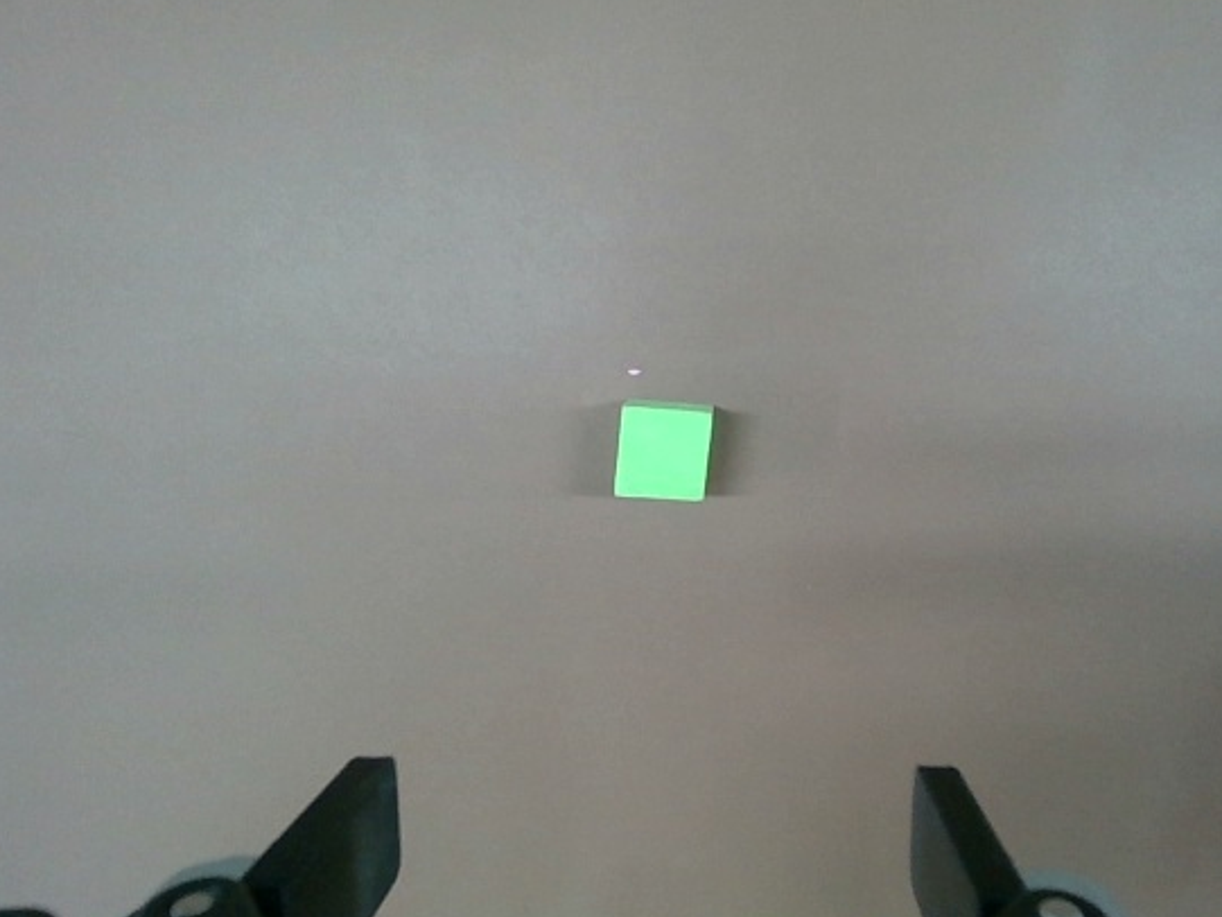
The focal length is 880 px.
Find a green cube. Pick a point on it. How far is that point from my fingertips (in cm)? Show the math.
Where the fingertips would meet: pixel (656, 810), depth ~ 16.4 cm
Green cube: pixel (662, 464), depth ~ 58.0 cm
Ahead = object depth - fingertip depth = 58.0 - 16.4 = 41.6 cm
Right of the fingertips ~ -2.2 cm
Down from the fingertips ~ -7.2 cm
Straight-line distance = sqrt(ahead**2 + right**2 + down**2) = sqrt(41.6**2 + (-2.2)**2 + (-7.2)**2) = 42.3 cm
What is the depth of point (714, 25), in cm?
58.9
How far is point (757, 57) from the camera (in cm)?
59.1
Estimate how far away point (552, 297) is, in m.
0.62
